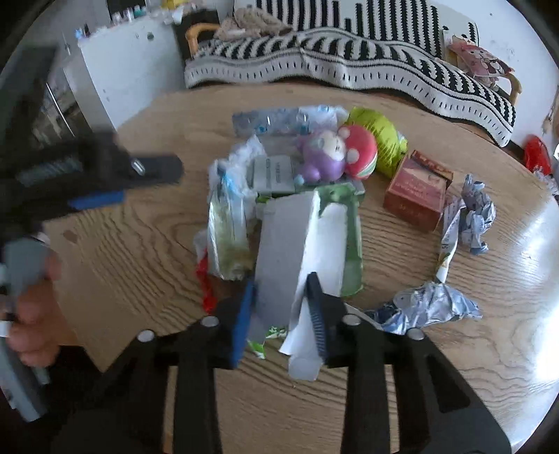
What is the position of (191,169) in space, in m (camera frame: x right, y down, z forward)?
(-0.109, -0.074, 0.242)

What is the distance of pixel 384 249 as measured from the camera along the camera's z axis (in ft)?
0.53

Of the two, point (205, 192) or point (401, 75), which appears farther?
point (401, 75)

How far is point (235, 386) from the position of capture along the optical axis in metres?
0.12

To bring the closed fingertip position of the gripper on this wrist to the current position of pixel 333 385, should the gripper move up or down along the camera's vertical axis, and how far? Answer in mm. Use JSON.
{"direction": "down", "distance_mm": 67}

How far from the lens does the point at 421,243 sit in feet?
0.53

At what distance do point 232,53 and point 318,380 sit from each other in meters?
1.11

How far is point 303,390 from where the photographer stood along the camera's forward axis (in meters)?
0.11

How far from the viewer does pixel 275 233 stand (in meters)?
0.13

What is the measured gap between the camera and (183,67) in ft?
3.92

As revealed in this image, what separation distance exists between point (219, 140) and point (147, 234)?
15.8 centimetres

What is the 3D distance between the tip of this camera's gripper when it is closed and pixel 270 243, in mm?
29

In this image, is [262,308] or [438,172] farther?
[438,172]

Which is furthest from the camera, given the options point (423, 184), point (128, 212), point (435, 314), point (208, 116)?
point (208, 116)

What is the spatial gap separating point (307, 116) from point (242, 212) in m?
0.12

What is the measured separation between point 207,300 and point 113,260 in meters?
0.13

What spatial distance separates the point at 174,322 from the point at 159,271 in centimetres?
5.0

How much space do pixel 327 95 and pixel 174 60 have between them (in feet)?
5.05

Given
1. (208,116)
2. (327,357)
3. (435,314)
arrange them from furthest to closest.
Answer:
(208,116)
(435,314)
(327,357)

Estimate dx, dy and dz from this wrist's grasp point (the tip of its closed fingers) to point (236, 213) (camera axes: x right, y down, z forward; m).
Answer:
(-0.032, -0.048, 0.021)

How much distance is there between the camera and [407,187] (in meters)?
0.16

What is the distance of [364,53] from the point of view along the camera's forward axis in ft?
1.87

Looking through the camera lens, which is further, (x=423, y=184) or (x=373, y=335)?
(x=423, y=184)

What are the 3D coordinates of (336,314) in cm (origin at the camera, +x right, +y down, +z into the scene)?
(2.4, 3.6, 8.4)

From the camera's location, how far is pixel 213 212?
0.479 ft

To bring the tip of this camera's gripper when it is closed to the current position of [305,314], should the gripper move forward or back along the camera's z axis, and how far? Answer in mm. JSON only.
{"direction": "back", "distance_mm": 20}

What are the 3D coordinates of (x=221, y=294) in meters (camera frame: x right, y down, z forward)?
(-0.044, 0.048, 0.151)
